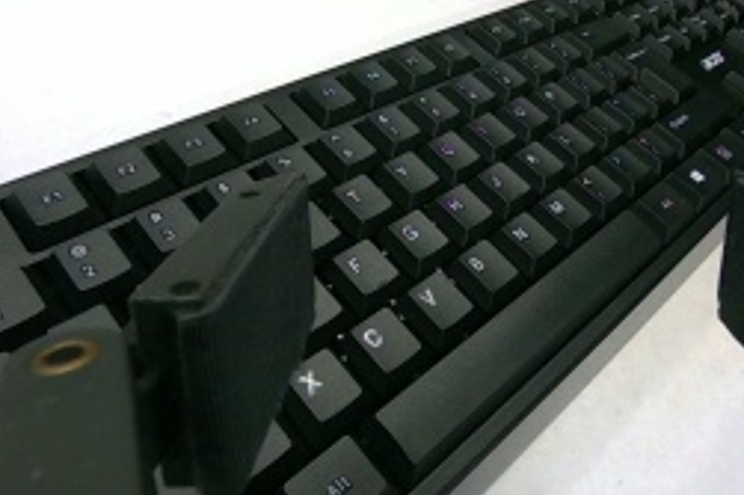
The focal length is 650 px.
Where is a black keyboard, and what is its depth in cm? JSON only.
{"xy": [517, 152], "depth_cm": 21.8}
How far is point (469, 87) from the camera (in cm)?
23.5
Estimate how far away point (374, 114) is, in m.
0.21
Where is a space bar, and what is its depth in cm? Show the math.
Position in the image: (457, 392)
Opposite edges: (493, 320), (538, 367)
Span in the image = √((538 − 493)² + (367 − 320)²) = 65 px
True span ≈ 1.7 cm
Distance = focal length × true span / span in the image = 650 × 1.7 / 65 = 17.0 cm
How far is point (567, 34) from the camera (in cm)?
28.1
